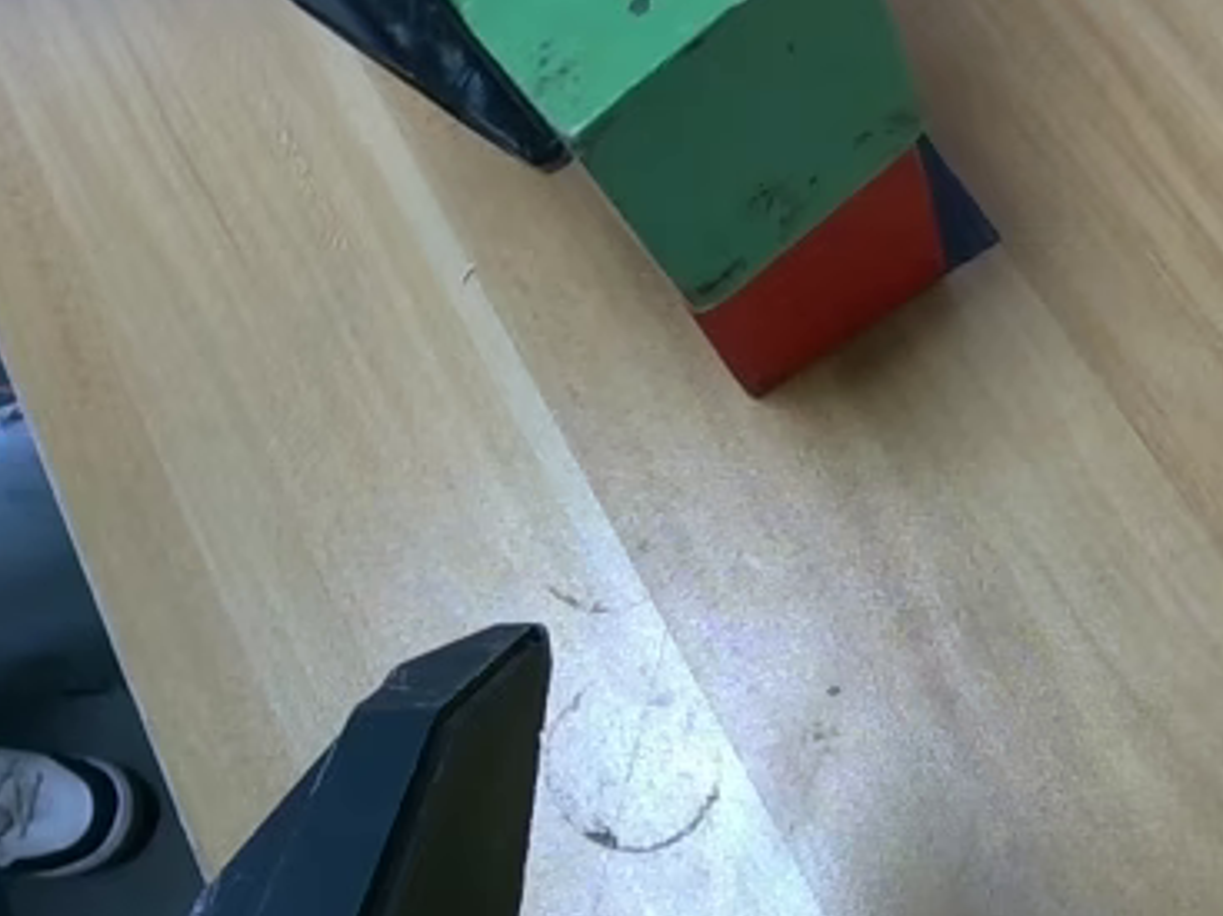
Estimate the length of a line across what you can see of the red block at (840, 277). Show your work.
Physical size ≈ 3.9 cm
Edges: (727, 364), (931, 209)
Size in pixels = √((931 − 727)² + (364 − 209)²) = 256 px
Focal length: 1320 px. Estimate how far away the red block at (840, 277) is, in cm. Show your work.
Depth = focal length × physical size ÷ size in pixels = 1320 × 3.9 ÷ 256 = 20.1 cm
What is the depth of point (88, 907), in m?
1.240
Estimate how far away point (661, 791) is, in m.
0.208
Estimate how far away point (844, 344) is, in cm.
22.1
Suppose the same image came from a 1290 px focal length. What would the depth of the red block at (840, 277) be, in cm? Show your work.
Depth = focal length × physical size ÷ size in pixels = 1290 × 3.9 ÷ 256 = 19.7 cm
